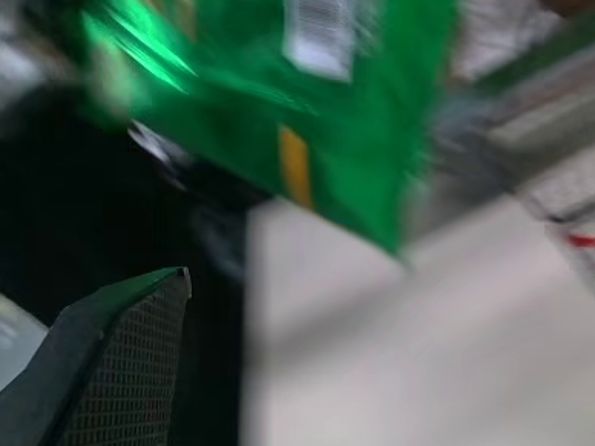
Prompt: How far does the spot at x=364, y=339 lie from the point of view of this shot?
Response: 428mm from the camera.

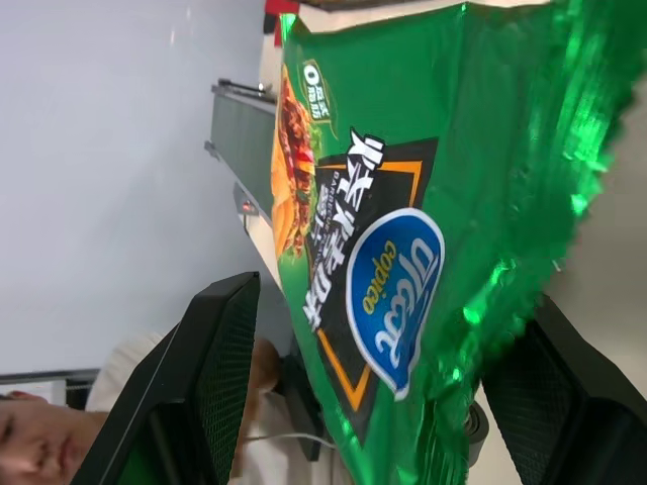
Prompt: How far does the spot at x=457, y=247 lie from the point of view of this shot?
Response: 70mm from the camera.

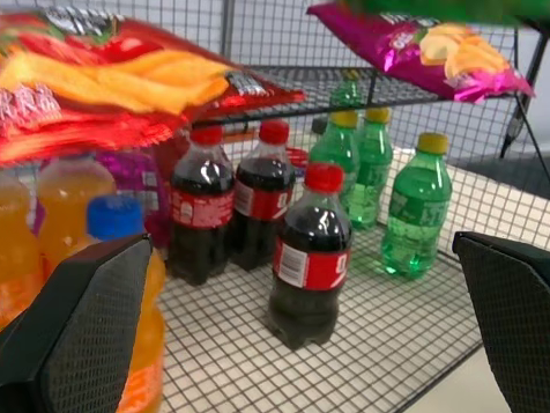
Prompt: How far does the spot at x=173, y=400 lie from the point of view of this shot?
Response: 320mm from the camera.

